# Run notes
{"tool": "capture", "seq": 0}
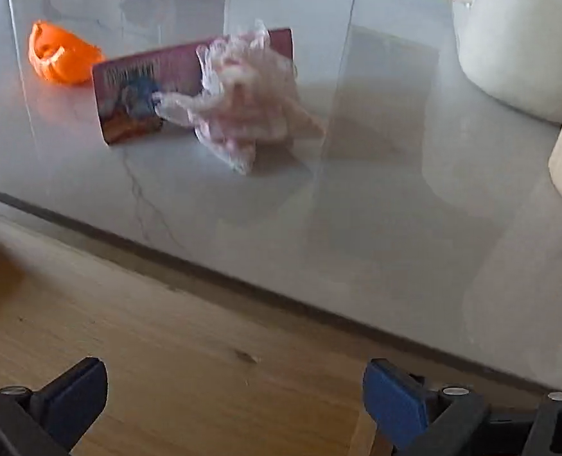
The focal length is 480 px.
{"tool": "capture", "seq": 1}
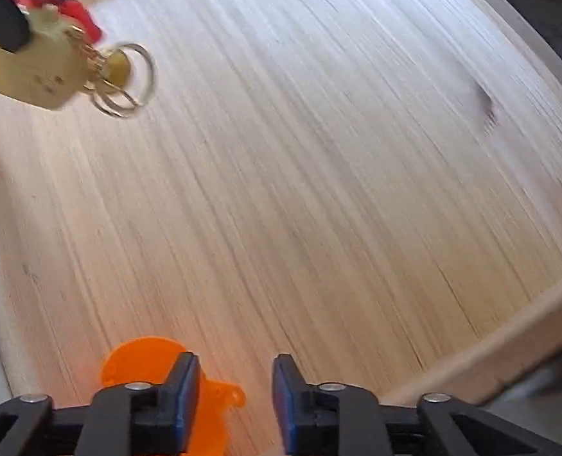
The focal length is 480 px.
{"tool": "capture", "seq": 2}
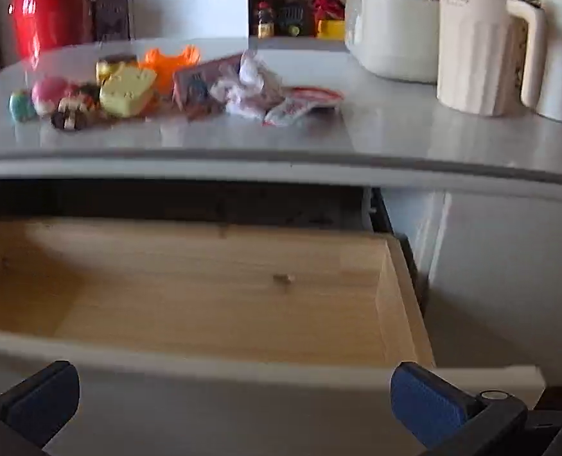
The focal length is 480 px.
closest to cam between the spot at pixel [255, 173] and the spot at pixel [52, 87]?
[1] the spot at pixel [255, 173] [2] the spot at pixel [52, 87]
[1] the spot at pixel [255, 173]
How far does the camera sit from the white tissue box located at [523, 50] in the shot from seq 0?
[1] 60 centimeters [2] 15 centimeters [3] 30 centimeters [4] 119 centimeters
[3] 30 centimeters
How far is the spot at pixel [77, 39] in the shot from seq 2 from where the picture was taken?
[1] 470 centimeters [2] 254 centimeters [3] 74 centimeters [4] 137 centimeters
[4] 137 centimeters
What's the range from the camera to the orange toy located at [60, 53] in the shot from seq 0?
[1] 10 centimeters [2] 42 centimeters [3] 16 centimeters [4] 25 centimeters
[4] 25 centimeters
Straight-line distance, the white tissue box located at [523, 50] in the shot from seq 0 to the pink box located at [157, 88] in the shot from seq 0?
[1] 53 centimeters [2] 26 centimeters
[2] 26 centimeters
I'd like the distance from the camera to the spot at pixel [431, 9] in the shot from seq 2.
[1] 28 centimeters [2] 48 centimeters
[2] 48 centimeters
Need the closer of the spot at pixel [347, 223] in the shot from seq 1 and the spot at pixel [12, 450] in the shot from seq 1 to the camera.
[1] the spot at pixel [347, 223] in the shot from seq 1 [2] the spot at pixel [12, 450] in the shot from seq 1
[2] the spot at pixel [12, 450] in the shot from seq 1
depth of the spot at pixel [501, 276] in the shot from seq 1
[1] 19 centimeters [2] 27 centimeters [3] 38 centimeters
[1] 19 centimeters
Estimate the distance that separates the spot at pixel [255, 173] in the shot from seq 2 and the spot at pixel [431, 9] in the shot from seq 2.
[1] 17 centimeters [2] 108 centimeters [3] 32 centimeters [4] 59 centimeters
[3] 32 centimeters
